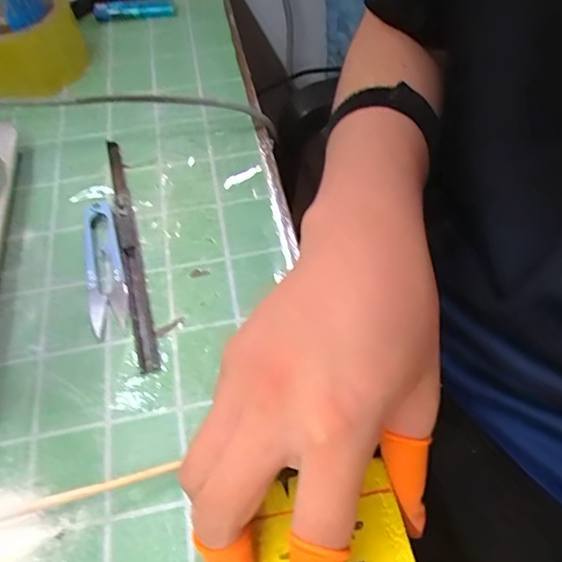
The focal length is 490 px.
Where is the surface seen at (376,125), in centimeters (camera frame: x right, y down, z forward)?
(5.5, -8.9, 27.8)

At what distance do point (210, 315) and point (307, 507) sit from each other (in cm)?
14.9

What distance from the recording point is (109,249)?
1.066 ft

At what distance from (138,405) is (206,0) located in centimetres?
42.8

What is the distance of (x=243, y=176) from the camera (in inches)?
14.15

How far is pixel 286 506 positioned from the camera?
212 mm

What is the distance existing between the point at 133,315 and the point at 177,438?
0.082 metres

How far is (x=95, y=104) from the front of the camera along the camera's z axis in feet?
1.226

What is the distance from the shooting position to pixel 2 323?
11.73 inches

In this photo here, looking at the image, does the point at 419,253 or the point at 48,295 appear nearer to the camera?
the point at 419,253

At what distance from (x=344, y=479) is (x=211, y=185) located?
24.3 cm

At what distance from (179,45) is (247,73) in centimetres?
7.7

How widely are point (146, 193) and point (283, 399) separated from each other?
0.734 feet

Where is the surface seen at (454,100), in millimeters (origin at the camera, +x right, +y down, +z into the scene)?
(97, -101, 272)

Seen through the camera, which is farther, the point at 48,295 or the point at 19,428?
the point at 48,295

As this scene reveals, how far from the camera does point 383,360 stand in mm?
180

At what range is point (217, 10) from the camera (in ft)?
1.613

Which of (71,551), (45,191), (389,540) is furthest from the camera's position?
(45,191)

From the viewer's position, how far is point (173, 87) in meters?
0.427

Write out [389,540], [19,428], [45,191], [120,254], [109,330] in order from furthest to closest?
[45,191] > [120,254] > [109,330] > [19,428] > [389,540]

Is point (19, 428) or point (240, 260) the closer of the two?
point (19, 428)

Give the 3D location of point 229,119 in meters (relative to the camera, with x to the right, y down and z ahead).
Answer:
(-0.041, -0.130, 0.394)

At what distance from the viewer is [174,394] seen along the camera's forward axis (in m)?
0.268
